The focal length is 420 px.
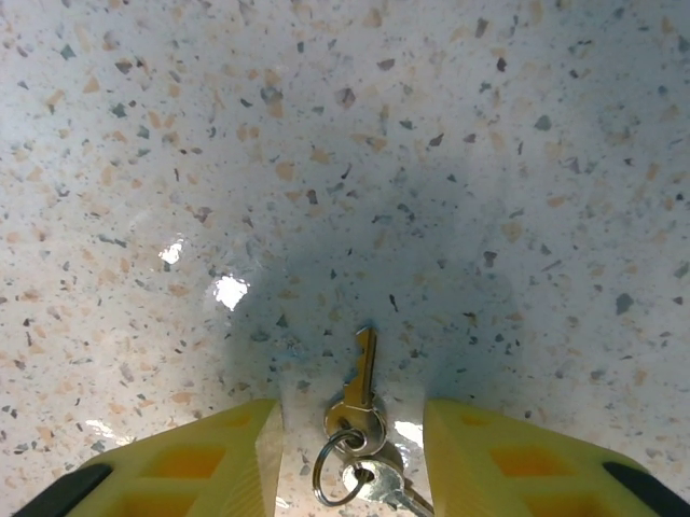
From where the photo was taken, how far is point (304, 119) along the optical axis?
8.0cm

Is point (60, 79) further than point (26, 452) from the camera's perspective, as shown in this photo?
No

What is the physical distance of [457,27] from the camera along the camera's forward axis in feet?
0.24

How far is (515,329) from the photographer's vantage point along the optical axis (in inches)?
3.38

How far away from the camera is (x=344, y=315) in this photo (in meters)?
0.09

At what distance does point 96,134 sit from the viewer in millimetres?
84

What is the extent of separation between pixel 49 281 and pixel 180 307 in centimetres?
3.1

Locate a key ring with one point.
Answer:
(322, 474)

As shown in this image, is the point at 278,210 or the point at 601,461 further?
the point at 278,210

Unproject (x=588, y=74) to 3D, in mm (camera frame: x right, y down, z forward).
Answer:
(42, -33, 73)

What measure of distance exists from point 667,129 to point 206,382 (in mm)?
105

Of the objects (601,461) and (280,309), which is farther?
(280,309)

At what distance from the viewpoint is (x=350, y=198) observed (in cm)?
8.2

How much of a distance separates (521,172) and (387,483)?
75mm

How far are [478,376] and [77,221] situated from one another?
0.300 feet

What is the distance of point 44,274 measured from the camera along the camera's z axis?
0.09 m

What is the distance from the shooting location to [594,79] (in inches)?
2.88

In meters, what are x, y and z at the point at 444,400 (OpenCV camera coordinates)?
(0.020, 0.029, 0.088)
